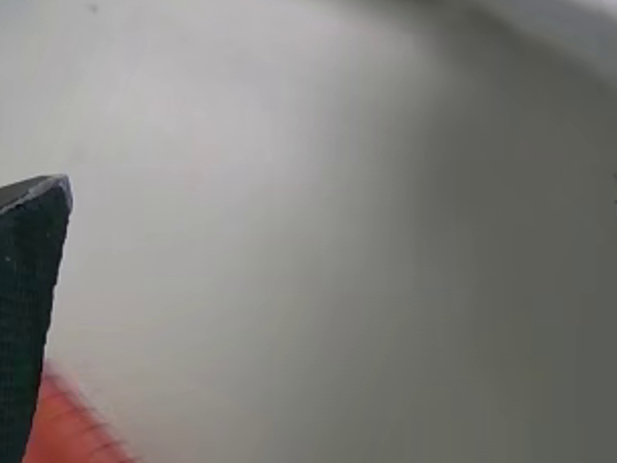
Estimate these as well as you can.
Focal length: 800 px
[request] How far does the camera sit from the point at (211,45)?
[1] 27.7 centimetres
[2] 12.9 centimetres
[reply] 1
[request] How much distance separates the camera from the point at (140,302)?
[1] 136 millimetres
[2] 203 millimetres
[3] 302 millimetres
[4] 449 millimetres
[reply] 2
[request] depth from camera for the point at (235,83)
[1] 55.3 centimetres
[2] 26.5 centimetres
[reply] 2
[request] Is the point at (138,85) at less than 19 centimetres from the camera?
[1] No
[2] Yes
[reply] 1
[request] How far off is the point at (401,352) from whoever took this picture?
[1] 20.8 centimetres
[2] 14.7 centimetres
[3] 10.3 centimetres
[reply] 1
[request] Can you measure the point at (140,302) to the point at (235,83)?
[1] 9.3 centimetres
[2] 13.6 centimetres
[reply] 1
